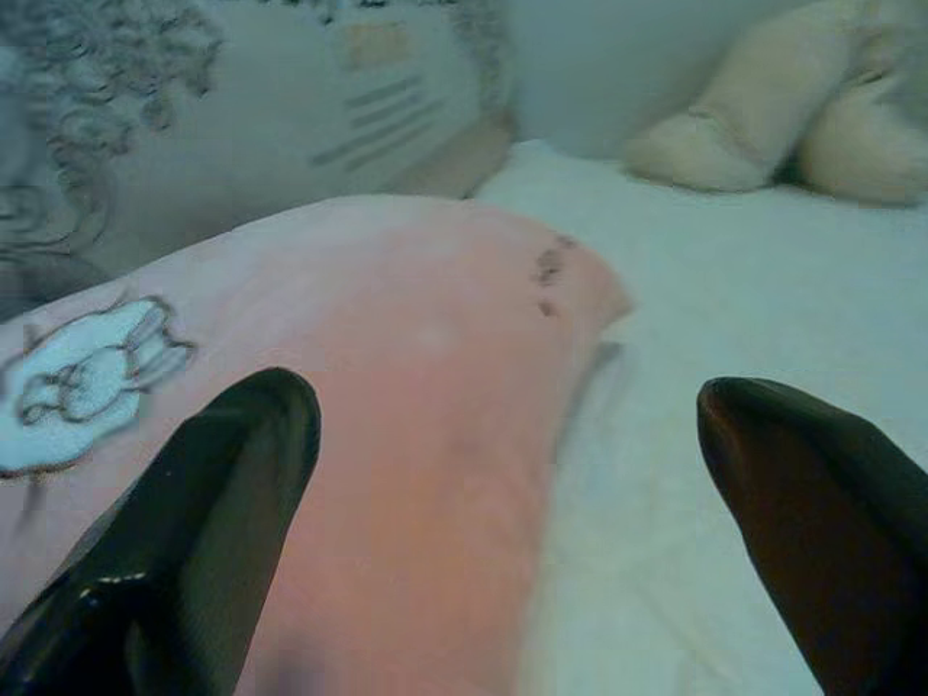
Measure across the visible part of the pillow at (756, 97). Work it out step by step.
Physical size ≈ 18.5 cm
Edge pixels: (723, 62), (796, 138)
Size in the image = √((796 − 723)² + (138 − 62)²) = 105 px
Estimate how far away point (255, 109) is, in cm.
45.7
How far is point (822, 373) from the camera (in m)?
0.50
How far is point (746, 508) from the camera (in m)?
0.09
